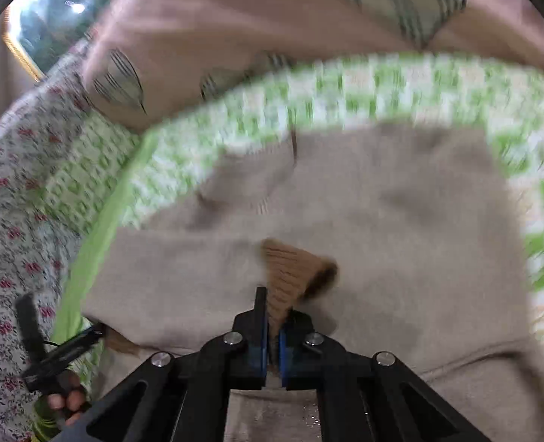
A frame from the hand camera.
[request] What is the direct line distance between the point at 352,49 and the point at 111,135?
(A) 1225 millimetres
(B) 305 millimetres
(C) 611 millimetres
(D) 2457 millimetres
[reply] C
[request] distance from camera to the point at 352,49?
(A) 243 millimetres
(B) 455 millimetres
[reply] A
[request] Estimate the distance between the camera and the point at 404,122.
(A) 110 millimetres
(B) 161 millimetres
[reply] B
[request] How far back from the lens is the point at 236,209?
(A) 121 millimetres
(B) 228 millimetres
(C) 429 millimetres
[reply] B
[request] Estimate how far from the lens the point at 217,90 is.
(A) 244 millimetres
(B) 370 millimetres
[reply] B
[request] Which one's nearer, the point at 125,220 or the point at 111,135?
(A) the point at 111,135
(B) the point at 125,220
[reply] B
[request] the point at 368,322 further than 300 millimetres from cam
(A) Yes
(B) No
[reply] B
